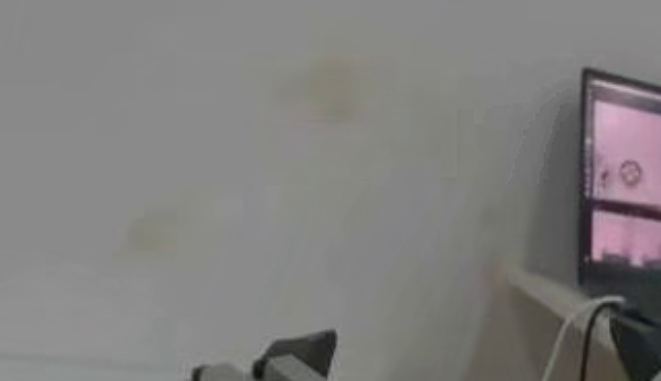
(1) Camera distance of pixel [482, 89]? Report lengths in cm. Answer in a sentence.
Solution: Pixel [482, 89] is at a depth of 78.1 cm.
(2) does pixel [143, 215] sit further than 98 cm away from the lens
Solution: No.
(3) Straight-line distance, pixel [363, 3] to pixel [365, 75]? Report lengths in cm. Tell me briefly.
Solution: Straight-line distance, pixel [363, 3] to pixel [365, 75]: 7.9 cm.
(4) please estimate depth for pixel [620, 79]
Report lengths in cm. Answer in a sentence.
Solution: From the viewpoint of this photo, pixel [620, 79] is 77.3 cm away.
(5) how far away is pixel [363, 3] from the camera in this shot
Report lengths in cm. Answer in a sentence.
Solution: From the lens, pixel [363, 3] is about 75.4 cm away.
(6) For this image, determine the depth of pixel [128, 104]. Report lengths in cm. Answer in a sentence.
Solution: Pixel [128, 104] appears at a camera distance of 72.6 cm.
